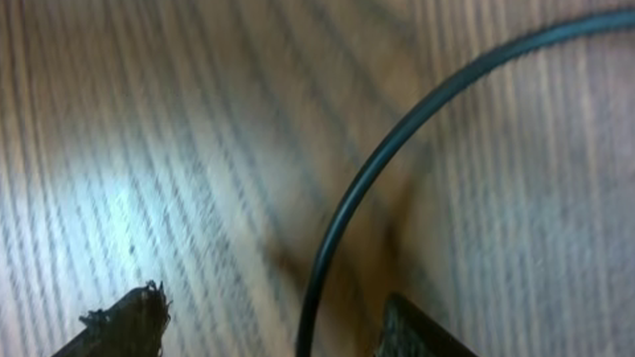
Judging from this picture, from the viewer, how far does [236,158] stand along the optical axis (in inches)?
5.10

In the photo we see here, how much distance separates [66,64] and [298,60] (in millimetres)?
78

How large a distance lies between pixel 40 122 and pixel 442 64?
0.130m

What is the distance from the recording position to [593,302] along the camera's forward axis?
0.122 m

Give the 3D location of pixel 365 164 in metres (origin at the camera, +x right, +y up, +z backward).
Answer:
(0.014, 0.004, -0.126)

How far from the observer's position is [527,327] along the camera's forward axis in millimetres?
125

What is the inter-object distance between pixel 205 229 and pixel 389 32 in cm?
8.0

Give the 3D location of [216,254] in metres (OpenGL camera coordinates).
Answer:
(-0.032, -0.024, -0.133)

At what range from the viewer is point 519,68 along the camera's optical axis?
0.119m

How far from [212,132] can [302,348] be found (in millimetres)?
71

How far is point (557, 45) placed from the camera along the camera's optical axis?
11.7 cm

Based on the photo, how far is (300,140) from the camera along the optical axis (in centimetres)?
12.7

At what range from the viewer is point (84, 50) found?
13.2cm

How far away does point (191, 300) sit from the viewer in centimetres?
13.5

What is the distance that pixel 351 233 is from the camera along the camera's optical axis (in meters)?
0.128

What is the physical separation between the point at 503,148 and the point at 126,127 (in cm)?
11.3

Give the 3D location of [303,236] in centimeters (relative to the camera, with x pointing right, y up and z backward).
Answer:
(-0.4, -1.7, -12.9)

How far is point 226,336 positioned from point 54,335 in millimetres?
63
